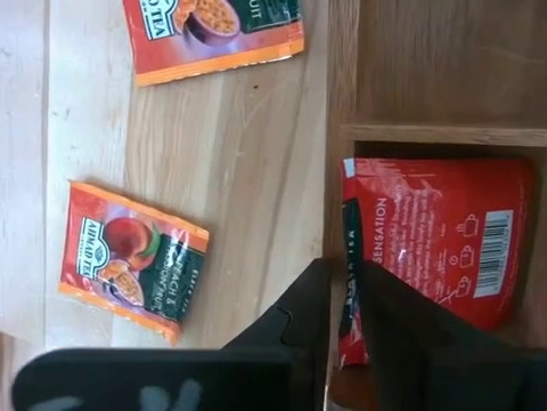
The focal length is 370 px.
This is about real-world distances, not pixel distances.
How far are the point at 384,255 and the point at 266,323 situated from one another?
0.171 ft

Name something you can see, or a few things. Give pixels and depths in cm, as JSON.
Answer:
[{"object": "red sachet", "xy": [443, 247], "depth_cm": 10.9}]

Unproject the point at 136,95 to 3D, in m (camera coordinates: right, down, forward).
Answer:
(-0.061, -0.049, 0.172)

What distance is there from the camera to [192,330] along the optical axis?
0.629 feet

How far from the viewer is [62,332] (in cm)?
21.9

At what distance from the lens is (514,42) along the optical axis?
11.8 centimetres

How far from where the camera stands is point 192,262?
17.8 cm

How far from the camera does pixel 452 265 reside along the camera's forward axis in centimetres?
11.1

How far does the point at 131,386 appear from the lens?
0.038 m

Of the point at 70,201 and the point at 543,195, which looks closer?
the point at 543,195

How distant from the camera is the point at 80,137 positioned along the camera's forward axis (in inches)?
7.33

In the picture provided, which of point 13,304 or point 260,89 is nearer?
point 260,89

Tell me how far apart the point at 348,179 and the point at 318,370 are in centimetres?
5.4

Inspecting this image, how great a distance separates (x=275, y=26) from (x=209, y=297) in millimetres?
125

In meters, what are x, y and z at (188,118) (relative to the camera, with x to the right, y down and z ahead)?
(-0.037, -0.038, 0.167)

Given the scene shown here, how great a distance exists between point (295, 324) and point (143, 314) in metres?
0.151

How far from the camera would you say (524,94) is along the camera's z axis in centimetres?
12.0

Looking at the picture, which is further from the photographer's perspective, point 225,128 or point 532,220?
point 225,128
